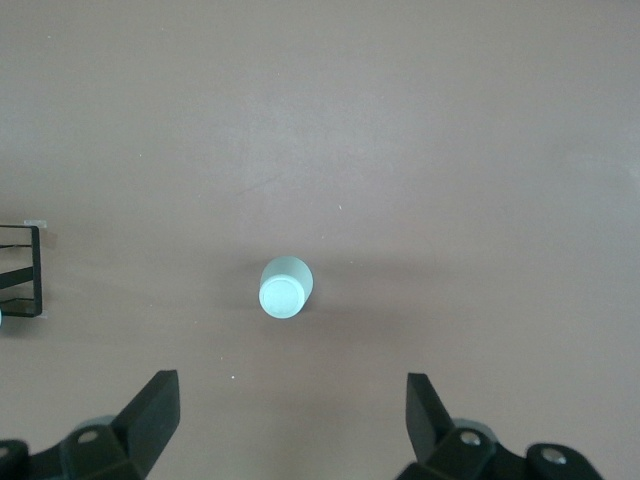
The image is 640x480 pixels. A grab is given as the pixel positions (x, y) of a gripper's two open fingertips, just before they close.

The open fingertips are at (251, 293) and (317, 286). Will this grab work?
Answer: Yes

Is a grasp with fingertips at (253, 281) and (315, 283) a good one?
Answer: Yes

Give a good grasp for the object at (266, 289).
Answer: [[256, 278], [313, 296]]

